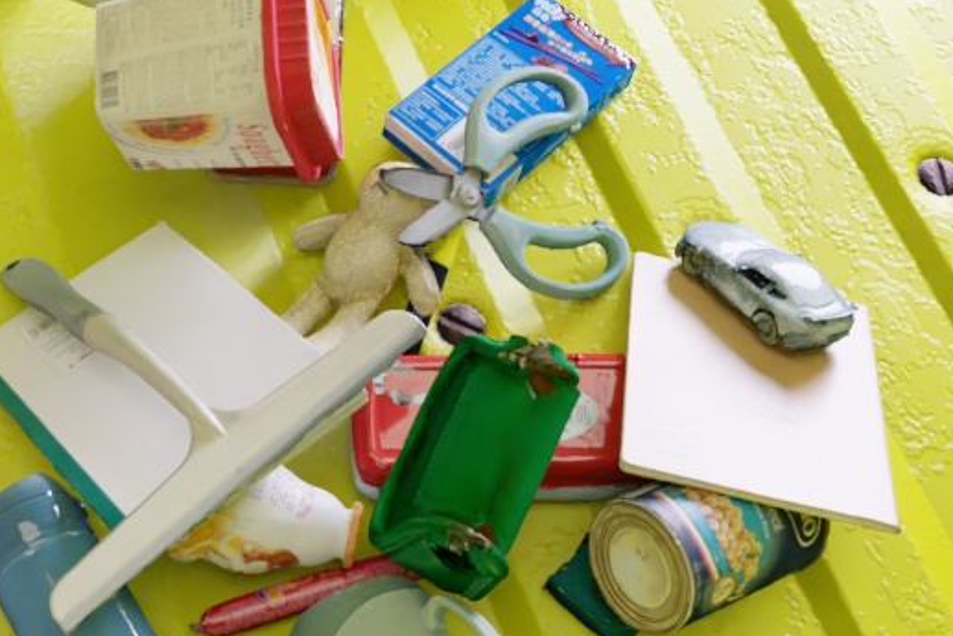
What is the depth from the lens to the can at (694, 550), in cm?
90.0
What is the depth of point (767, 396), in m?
0.947
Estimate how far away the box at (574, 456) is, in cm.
96.7
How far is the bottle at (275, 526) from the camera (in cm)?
91.6
